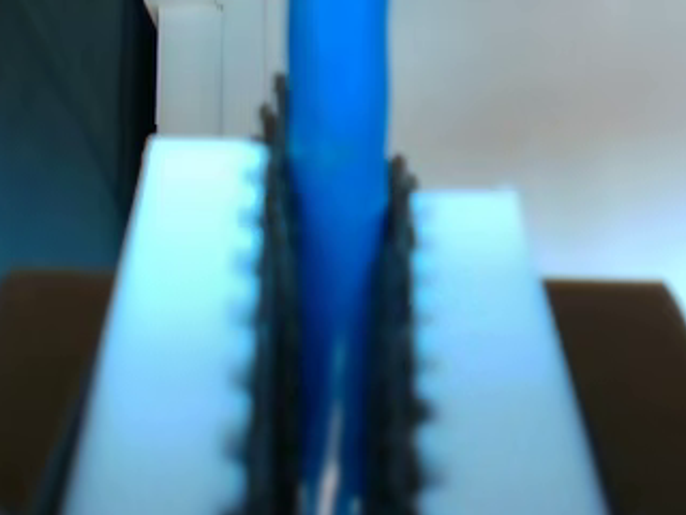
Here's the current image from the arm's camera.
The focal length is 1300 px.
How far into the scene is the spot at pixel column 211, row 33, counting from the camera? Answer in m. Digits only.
2.061
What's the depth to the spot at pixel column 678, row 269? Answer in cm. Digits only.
182.7
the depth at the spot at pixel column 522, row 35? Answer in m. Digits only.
1.993
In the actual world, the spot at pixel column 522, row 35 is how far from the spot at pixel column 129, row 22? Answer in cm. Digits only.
59.6
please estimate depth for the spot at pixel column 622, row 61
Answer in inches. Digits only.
77.2
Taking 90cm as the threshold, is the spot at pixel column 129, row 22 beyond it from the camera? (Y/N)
Y
